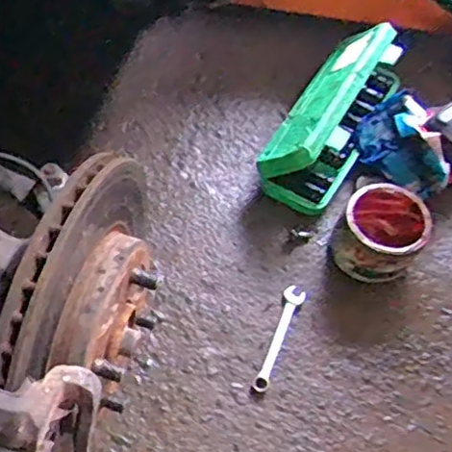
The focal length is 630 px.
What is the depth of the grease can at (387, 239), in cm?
79.7
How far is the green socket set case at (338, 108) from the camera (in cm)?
87.4
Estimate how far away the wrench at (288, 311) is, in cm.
77.4
